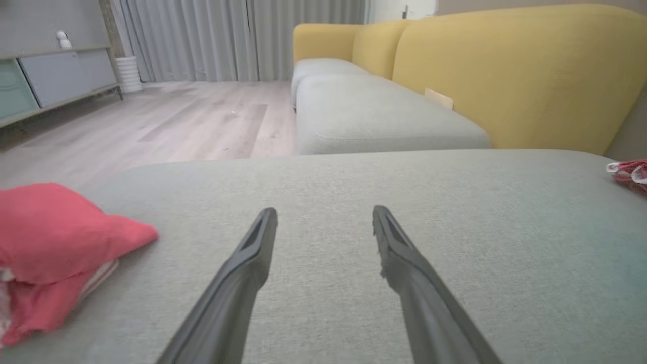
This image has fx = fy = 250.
Identify whichever of pixel (142, 30) and pixel (275, 130) lies farther from the camera. Tell me briefly.
My answer is pixel (142, 30).
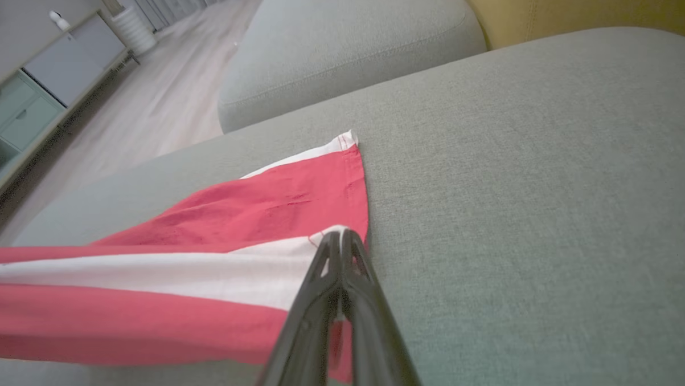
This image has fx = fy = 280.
Identify whichever of pixel (411, 156) and pixel (122, 12) lies farther from the camera. Tell me briefly.
My answer is pixel (122, 12).
